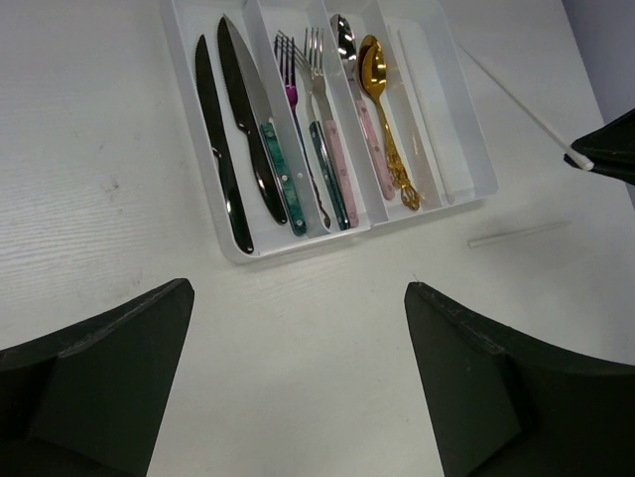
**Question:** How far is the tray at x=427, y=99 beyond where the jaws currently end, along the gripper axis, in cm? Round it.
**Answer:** I'd say 38 cm.

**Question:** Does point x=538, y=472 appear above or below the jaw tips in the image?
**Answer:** Point x=538, y=472 appears below the jaw tips in the image.

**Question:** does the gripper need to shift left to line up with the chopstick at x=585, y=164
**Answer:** no

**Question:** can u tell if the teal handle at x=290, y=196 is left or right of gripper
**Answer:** Looks like left.

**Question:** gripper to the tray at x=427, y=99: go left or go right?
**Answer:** That's right.

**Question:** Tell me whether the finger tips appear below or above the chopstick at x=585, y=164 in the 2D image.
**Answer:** In the 2D image, the finger tips are below the chopstick at x=585, y=164.

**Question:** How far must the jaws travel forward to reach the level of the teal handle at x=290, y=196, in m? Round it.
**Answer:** 0.19 m along the approach axis.

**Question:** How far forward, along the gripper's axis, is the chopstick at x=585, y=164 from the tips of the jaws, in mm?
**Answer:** Around 155 mm forward.

